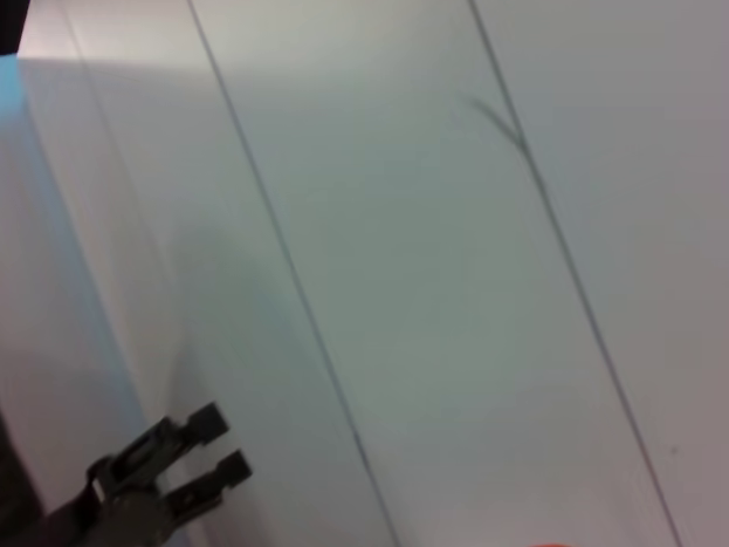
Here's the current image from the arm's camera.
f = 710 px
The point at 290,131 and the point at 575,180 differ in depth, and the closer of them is the point at 575,180.
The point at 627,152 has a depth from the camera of 14.6 inches.
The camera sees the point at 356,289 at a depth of 21.3 inches.
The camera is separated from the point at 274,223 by 23.4 inches.
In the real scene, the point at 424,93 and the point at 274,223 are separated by 7.7 inches, point to point.
